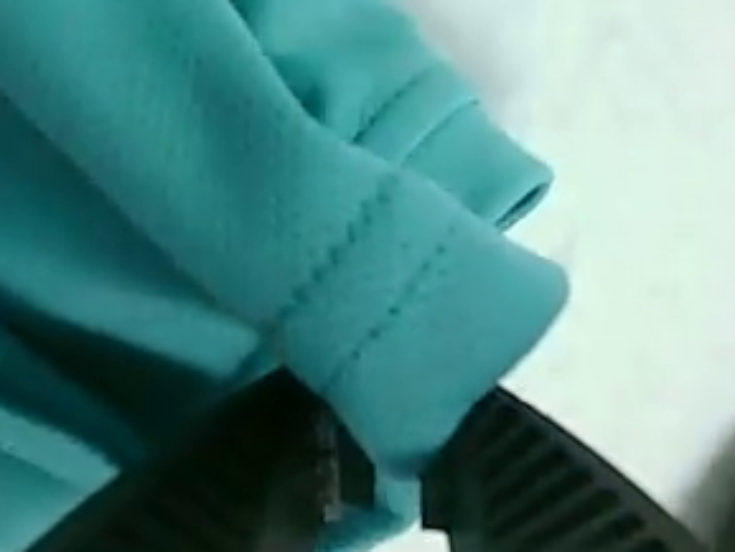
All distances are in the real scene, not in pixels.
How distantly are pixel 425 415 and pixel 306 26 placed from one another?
0.08 meters

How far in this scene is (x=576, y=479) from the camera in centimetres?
10.8

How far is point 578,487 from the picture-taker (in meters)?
0.11

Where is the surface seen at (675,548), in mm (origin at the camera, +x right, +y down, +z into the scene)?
(26, 23, 96)

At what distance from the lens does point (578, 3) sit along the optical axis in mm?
200

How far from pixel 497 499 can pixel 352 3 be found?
0.10 m

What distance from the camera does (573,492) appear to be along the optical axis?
0.348 ft

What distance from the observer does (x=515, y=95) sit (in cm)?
20.4

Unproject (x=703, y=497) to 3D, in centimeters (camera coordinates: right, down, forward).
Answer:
(6.7, 4.4, 22.7)

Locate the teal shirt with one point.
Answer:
[72, 118]

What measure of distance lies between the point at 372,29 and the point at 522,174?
3.4cm

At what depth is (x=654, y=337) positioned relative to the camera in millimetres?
218

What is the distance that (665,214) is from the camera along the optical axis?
0.693ft

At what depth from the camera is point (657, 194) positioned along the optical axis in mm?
210

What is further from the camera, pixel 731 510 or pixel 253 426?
pixel 731 510
